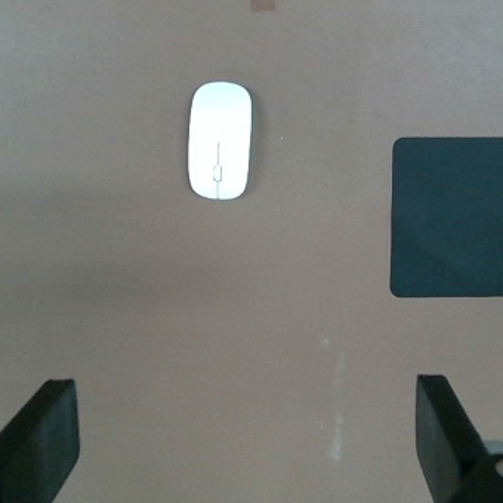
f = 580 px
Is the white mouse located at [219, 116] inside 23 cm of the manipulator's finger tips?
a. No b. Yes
a
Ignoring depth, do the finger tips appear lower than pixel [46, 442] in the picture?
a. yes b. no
b
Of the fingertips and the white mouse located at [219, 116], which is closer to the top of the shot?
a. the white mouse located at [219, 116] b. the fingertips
a
